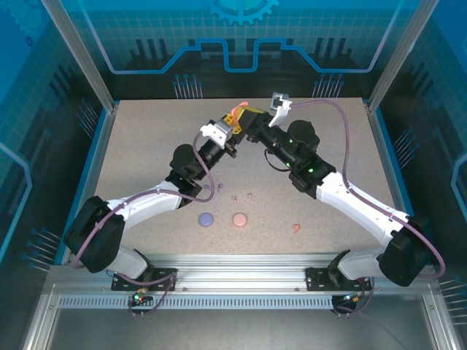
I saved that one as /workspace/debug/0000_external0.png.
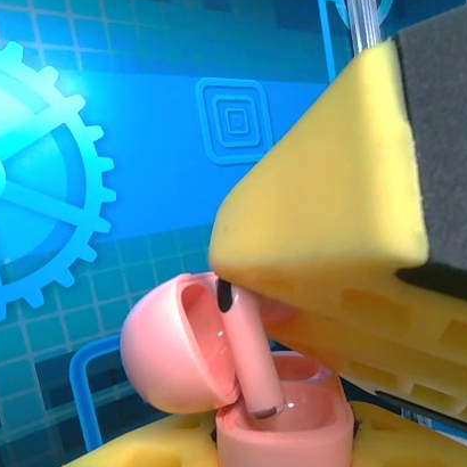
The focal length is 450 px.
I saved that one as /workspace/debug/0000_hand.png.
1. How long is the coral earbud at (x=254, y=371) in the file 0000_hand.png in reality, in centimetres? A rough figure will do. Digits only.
2
